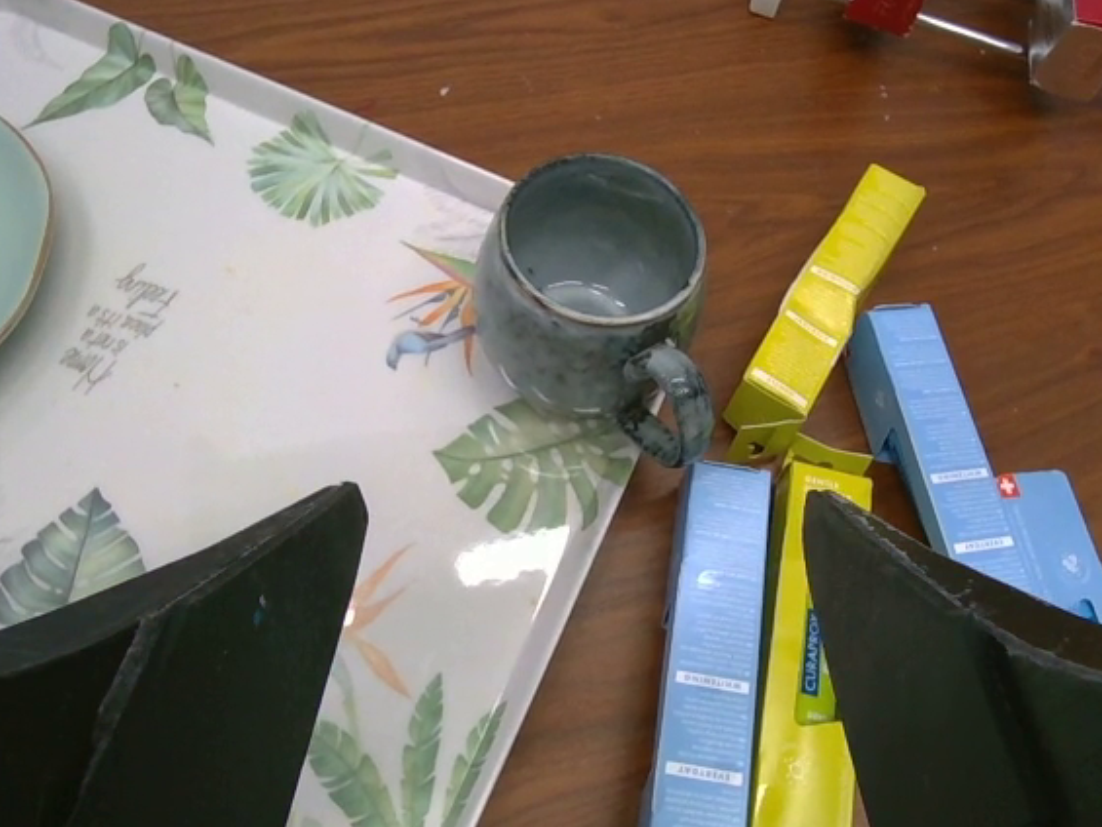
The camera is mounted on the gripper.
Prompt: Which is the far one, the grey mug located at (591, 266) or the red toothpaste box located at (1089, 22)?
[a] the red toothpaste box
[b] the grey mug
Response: [a] the red toothpaste box

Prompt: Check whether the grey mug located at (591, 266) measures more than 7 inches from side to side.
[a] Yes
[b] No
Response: [b] No

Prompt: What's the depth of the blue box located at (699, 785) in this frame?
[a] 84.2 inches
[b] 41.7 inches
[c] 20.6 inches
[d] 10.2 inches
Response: [d] 10.2 inches

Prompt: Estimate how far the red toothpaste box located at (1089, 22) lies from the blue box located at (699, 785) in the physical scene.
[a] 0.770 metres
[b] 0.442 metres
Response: [b] 0.442 metres

